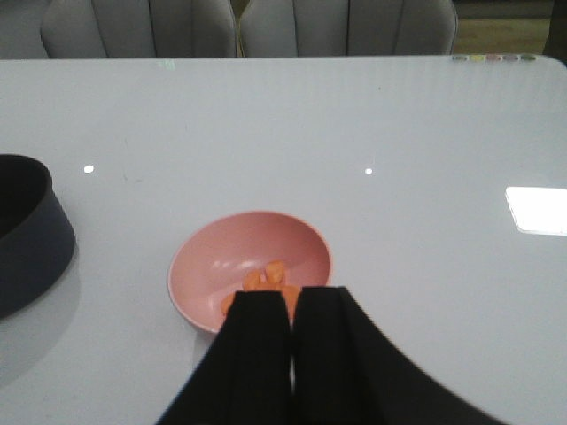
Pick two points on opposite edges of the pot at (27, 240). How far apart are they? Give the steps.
Physical size ≈ 13.3 cm
Opposite edges: (38, 161), (38, 297)
Size in pixels = 297 - 161 = 136 px
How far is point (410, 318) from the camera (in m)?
0.379
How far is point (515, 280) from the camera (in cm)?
40.2
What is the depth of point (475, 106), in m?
0.638
